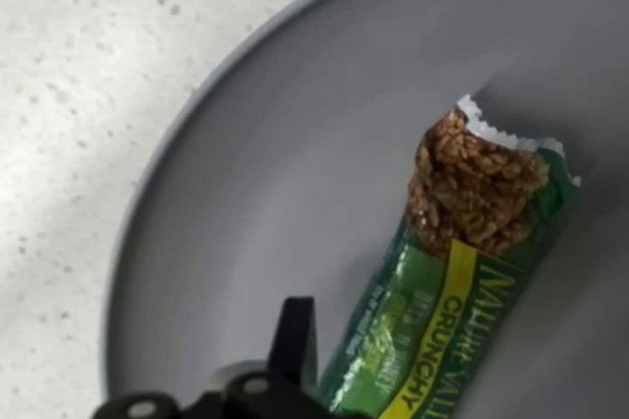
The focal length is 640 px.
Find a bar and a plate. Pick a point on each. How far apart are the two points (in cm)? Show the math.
Bar: at (432, 316), depth ≈ 18.3 cm
Plate: at (240, 219), depth ≈ 19.9 cm
Difference across the image ≈ 6.4 cm
Depth difference = 19.9 − 18.3 = 1.6 cm
Distance = √(difference across the image² + depth difference²) = √(6.4² + 1.6²) = 6.6 cm
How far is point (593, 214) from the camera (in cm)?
20.7
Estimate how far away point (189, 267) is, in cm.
19.9
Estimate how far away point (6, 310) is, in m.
0.204
